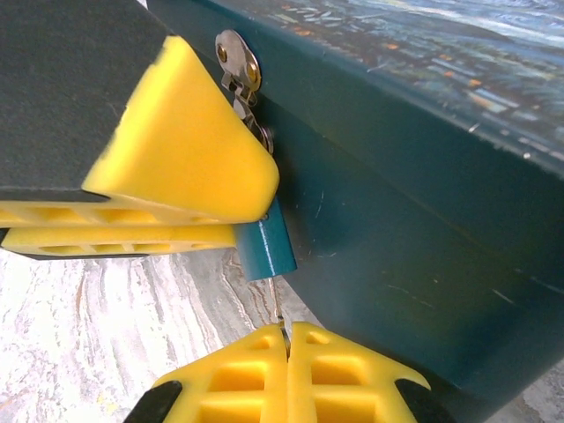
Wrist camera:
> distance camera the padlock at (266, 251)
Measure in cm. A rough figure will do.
9cm
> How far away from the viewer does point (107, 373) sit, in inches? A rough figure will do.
6in
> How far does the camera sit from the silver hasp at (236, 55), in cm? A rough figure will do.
10cm
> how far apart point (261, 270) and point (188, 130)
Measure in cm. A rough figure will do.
4cm
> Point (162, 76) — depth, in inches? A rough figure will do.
2in
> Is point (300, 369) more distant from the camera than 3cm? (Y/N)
Y
